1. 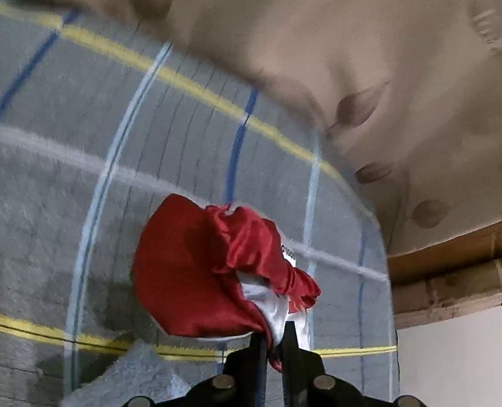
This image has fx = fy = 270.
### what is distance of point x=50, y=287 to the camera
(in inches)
4.4 inches

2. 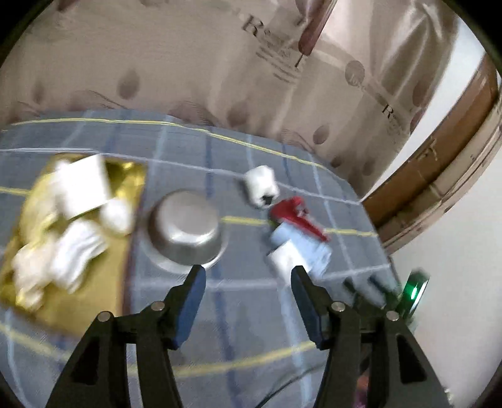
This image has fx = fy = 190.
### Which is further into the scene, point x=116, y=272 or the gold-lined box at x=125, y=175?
The gold-lined box at x=125, y=175

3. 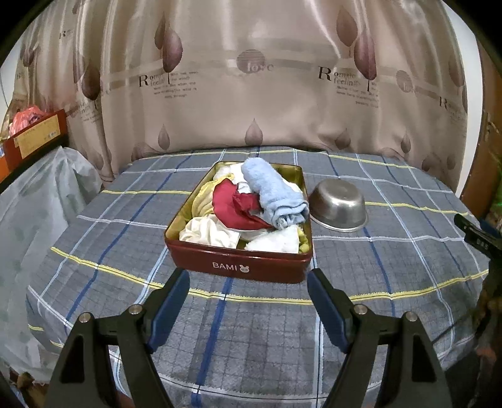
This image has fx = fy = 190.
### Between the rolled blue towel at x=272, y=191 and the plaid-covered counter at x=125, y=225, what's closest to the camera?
The rolled blue towel

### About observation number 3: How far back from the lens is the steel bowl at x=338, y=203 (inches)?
11.2 inches

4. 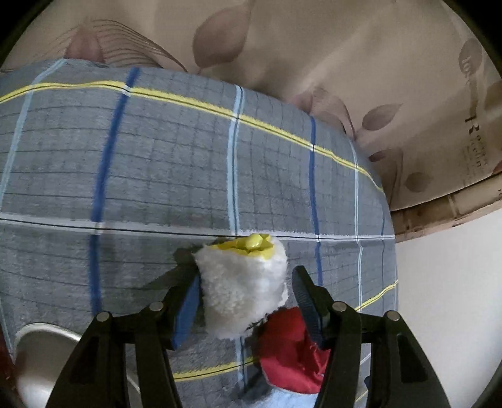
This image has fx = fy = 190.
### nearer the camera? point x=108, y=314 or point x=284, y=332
Point x=108, y=314

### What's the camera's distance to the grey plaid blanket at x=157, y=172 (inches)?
4.9 inches

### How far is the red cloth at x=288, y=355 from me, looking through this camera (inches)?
4.4 inches

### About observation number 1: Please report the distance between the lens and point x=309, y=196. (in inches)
11.5 inches

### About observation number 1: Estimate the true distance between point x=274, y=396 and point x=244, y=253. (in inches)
5.8 inches

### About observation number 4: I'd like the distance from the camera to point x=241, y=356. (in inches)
5.0 inches

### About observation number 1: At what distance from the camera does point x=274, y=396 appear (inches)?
6.8 inches

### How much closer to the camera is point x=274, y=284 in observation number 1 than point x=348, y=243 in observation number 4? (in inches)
5.3 inches

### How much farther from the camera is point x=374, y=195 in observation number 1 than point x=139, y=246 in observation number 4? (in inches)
15.8 inches

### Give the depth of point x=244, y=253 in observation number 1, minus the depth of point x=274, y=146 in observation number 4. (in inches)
-3.2 inches

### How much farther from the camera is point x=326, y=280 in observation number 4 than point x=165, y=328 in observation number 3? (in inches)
5.1 inches

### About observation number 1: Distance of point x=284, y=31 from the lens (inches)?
8.8 inches

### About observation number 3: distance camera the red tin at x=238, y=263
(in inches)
8.3 inches

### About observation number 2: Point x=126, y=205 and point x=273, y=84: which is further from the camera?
Point x=273, y=84

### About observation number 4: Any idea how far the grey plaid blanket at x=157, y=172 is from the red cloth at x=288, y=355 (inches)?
6.4 inches

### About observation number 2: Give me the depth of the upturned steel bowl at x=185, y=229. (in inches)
9.0 inches

